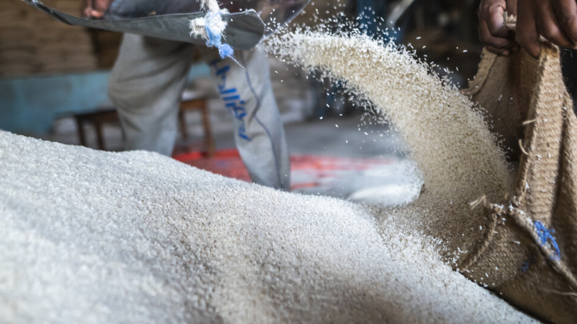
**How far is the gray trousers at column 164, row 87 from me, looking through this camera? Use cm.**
155.5 centimeters.

